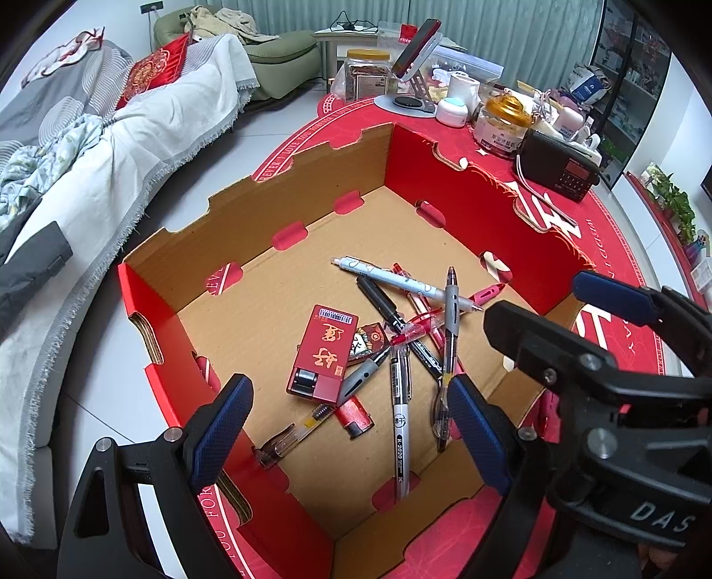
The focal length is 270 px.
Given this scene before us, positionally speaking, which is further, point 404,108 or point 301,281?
point 404,108

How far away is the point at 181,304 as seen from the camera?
0.723ft

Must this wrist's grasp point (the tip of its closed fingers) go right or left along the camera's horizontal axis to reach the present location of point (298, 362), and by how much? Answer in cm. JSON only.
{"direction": "left", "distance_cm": 3.3}

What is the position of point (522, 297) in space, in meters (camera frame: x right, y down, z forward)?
(0.176, -0.006, 0.238)

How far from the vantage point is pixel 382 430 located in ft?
0.60

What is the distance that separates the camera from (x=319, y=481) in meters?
0.16

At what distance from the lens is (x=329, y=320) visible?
0.630 feet

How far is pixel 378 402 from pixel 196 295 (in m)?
0.19

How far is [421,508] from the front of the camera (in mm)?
115

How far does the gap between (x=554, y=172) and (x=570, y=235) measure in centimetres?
11.9

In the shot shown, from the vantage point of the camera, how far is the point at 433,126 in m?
0.42

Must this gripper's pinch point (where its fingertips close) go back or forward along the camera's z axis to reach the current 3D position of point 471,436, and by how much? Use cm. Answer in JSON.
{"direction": "back", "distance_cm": 4.9}

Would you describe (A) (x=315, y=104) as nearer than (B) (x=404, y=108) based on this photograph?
No

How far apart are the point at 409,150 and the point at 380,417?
0.25m

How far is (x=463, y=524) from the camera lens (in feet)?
0.48

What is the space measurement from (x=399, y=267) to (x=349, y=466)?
0.17 meters

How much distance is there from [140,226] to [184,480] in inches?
47.34

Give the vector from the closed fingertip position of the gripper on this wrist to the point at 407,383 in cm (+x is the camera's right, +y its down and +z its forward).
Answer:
(4.3, 2.4, 6.1)

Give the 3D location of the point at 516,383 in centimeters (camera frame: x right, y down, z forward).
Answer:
(12.2, 5.8, 16.6)

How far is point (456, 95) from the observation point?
396 millimetres

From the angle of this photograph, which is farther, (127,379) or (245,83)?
(245,83)

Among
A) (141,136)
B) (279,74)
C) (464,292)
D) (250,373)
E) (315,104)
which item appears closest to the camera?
(250,373)

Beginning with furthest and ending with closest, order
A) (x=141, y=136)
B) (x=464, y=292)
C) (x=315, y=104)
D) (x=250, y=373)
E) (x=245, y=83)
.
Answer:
(x=315, y=104), (x=245, y=83), (x=141, y=136), (x=464, y=292), (x=250, y=373)

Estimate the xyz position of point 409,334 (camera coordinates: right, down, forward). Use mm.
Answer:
(43, 22, 193)

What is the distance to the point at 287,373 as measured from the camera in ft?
0.67

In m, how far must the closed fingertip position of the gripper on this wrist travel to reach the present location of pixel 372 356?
0.06

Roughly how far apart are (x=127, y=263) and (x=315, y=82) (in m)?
2.27
